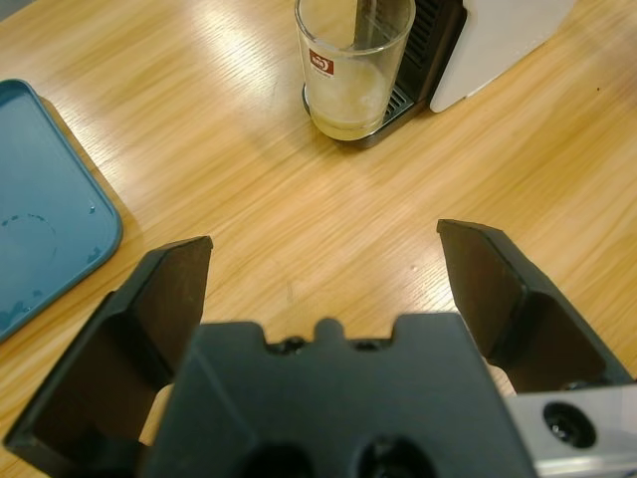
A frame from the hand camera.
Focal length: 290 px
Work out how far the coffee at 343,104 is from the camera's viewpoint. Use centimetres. ~20.9cm.
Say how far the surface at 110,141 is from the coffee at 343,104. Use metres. ~0.226m.
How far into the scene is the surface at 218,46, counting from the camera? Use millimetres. ~303mm.
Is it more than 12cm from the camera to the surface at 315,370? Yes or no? No.
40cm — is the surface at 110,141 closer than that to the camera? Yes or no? Yes.
